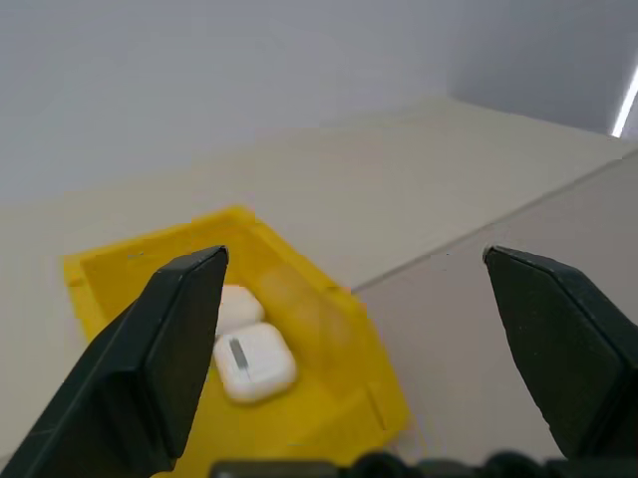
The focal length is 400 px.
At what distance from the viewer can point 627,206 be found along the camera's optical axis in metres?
0.421

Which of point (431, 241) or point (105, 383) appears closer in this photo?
point (105, 383)

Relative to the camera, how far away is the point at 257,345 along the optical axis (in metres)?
0.235

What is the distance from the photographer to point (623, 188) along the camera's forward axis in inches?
18.09

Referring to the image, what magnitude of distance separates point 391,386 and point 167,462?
128 millimetres

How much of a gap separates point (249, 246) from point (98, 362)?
19.5 centimetres

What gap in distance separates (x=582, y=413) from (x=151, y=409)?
0.073 meters

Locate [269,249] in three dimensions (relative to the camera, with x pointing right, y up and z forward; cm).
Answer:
(-2.9, -0.5, 23.3)

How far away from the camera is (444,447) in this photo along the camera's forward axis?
0.197 metres

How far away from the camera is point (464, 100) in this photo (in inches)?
33.16

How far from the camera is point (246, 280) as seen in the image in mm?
272

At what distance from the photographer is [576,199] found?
43.5 cm

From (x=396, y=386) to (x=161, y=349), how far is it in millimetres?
140

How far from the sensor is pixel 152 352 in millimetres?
61

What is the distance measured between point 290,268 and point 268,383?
6.7 cm

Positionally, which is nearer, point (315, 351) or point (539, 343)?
point (539, 343)

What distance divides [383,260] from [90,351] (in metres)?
0.296

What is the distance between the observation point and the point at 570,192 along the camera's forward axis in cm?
45.0

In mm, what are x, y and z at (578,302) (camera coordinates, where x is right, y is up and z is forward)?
(47, -11, 70)

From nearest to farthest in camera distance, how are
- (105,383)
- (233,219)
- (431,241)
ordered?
(105,383) → (233,219) → (431,241)

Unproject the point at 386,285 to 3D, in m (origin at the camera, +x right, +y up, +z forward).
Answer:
(0.054, -0.035, 0.316)

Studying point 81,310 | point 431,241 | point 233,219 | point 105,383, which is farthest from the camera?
point 431,241

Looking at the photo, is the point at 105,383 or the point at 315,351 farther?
the point at 315,351
